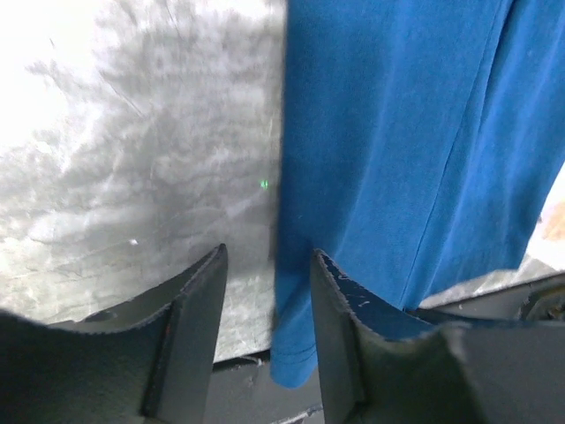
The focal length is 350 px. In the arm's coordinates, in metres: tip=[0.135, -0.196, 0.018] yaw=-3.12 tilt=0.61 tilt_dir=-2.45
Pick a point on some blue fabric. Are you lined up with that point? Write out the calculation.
Blue fabric: pixel (425, 150)
Spot straight below the gripper: (256, 242)
Offset right in the picture ≈ 0.088 m
Offset up in the picture ≈ 0.033 m
Picture right, in the arm's axes = (cos(yaw), sin(yaw)) = (cos(-3.12), sin(-3.12)) = (-1.000, -0.022)
Picture up, in the arm's axes = (-sin(yaw), cos(yaw)) = (0.022, -1.000)
Move = offset right × picture right + offset up × picture up = 0.088 × (-1.000, -0.022) + 0.033 × (0.022, -1.000) = (-0.087, -0.035) m
Target = tip + move = (0.135, -0.196) + (-0.087, -0.035) = (0.048, -0.231) m
Distance to move = √((-0.087)² + (-0.035)²) = 0.094 m
Lined up (within 0.02 m)? 0.094 ≥ 0.02, so no
